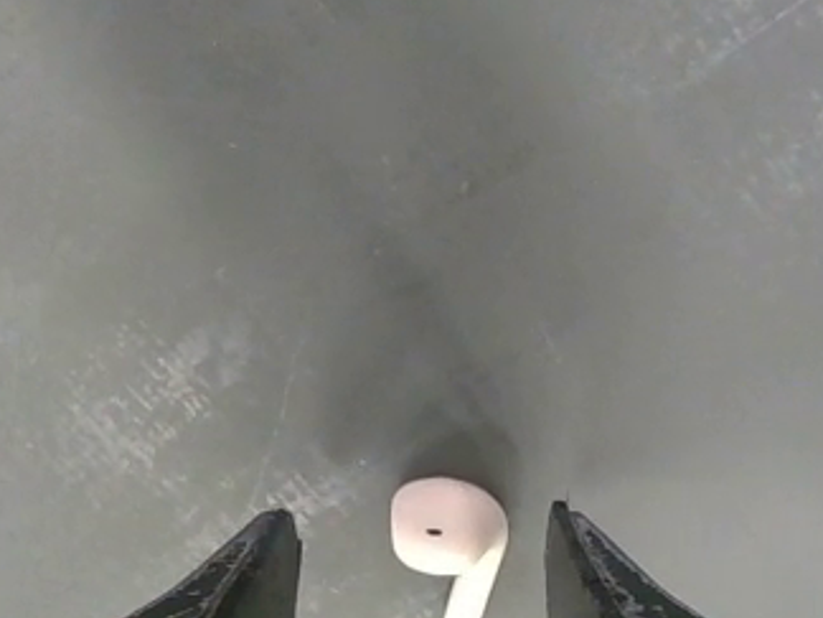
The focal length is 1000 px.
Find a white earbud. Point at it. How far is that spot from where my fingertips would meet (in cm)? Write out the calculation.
Where the fingertips would meet: at (421, 530), depth ≈ 14.9 cm
White earbud: at (450, 527), depth ≈ 15.5 cm
Forward = object depth - fingertip depth = 15.5 - 14.9 = 0.6 cm
Right of the fingertips ≈ 0.4 cm
Down from the fingertips ≈ 0.0 cm
Distance = √(forward² + right² + down²) = √(0.6² + 0.4² + 0.0²) = 0.7 cm
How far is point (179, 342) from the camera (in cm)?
15.5
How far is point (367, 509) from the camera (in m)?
0.17
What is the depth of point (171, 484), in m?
0.17
